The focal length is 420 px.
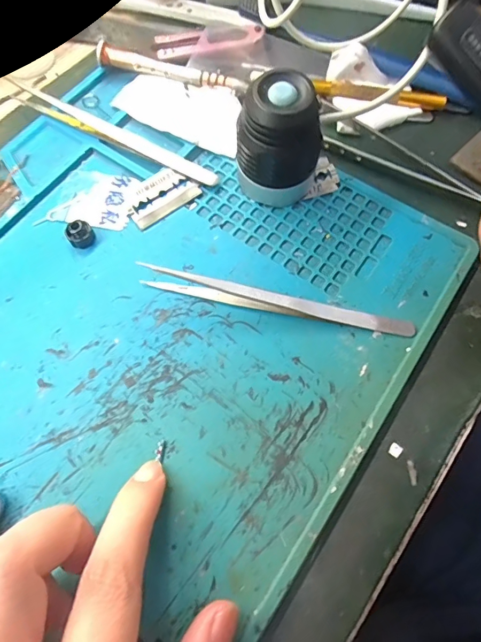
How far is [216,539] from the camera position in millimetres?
166

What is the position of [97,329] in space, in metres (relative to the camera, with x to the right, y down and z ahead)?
(-0.069, 0.004, 0.199)

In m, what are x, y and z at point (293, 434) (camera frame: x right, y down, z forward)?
(0.023, 0.049, 0.181)

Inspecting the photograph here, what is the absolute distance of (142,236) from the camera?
218mm

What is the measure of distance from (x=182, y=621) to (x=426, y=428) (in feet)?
0.41

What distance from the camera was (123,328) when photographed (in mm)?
199

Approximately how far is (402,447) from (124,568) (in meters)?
0.12

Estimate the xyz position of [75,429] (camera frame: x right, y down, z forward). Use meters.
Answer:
(-0.072, 0.047, 0.182)

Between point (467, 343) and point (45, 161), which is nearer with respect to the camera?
point (467, 343)

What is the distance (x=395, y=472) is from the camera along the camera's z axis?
17.7 centimetres

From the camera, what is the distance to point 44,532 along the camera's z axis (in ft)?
0.44

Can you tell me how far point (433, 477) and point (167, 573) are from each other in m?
0.12

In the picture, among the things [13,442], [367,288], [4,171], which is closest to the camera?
[13,442]

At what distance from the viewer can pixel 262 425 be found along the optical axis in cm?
18.2

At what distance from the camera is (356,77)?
0.25 metres

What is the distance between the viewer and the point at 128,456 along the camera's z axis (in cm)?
17.9

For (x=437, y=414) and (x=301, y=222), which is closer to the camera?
(x=437, y=414)

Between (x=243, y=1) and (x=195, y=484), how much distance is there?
290 millimetres

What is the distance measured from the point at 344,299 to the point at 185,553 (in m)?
0.13

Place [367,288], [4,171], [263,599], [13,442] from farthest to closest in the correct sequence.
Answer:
1. [4,171]
2. [367,288]
3. [13,442]
4. [263,599]

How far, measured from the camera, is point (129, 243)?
217 millimetres

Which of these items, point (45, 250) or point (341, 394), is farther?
point (45, 250)

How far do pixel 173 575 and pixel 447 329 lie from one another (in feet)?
0.53
